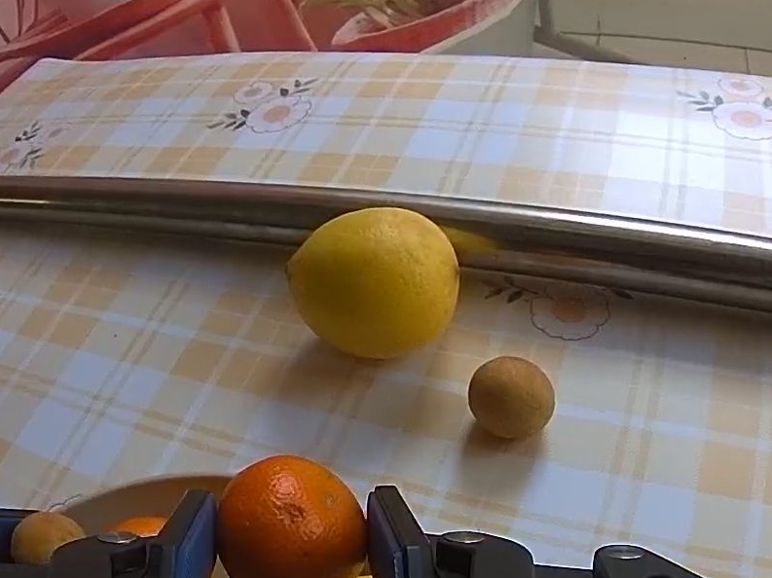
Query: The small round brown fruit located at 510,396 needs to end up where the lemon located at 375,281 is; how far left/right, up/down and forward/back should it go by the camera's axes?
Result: left by 4.2 cm, up by 3.8 cm and forward by 2.0 cm
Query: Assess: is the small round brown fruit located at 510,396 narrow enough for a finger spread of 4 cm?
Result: yes
